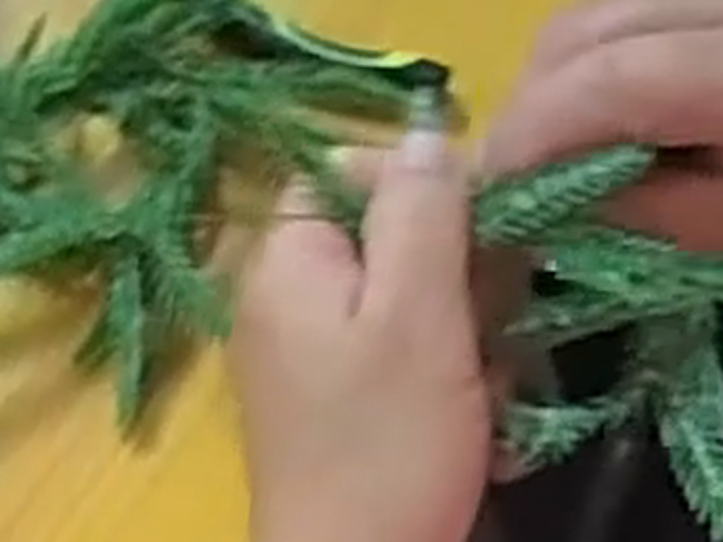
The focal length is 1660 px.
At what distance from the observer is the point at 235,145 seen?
46.1cm

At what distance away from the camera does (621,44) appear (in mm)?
360

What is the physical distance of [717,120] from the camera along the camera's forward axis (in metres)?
0.355

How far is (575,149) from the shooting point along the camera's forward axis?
362 mm

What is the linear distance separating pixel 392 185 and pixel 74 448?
0.438 feet

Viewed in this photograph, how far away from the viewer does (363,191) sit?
0.369 m

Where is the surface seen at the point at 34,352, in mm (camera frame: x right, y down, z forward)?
(-91, 23, 458)

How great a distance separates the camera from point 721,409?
1.194ft

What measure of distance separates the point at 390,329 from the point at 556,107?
0.064 metres

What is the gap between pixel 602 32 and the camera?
0.364 metres

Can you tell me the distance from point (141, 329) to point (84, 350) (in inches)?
0.78

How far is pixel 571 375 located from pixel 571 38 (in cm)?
7.6

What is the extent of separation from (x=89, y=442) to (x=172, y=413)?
2.4cm

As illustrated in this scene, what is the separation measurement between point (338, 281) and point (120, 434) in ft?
0.370

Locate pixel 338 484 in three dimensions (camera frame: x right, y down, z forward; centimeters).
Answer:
(-0.5, 4.3, 33.4)

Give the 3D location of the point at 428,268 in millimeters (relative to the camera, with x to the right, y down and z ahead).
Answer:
(14, 0, 346)

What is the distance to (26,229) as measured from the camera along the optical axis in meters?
0.432

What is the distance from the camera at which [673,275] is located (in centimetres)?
36.3
